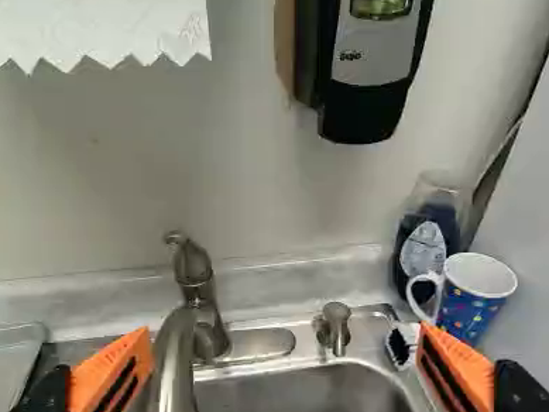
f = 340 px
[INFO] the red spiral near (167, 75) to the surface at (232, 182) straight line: can't see any red spiral
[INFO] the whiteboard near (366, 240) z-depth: not in the image
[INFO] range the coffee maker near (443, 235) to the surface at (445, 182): not found
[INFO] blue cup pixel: (472, 311)
